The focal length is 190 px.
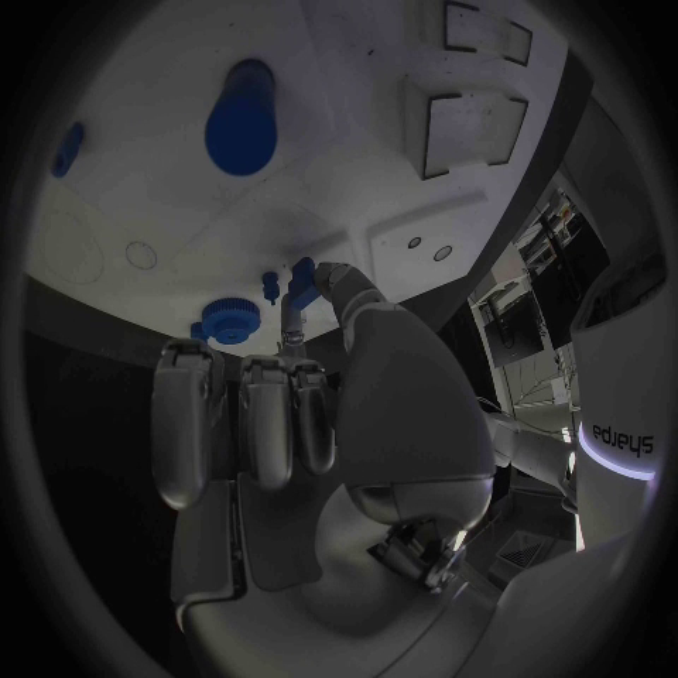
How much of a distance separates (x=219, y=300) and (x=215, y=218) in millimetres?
80

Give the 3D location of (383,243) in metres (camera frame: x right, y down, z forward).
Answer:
(0.041, -0.062, 0.146)

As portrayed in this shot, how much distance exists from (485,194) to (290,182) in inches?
6.54

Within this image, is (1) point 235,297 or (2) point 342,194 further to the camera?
(1) point 235,297

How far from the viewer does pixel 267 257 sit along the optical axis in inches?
5.31

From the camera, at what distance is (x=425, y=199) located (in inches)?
4.80

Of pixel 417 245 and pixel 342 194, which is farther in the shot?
pixel 417 245

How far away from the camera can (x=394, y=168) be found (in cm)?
9.7

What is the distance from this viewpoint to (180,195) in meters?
0.060

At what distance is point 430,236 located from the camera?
14.9 cm

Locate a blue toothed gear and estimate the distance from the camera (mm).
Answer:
[229, 318], 163 mm

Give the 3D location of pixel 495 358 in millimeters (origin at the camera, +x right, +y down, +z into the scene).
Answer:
(1505, 148, 1396)

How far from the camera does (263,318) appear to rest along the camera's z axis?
0.212 m

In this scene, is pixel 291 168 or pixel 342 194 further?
pixel 342 194

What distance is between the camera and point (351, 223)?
0.130 m

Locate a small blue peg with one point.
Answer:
(300, 273)

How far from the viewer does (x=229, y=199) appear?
0.252ft

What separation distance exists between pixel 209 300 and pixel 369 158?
0.157 m

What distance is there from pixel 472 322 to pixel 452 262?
142.4 centimetres
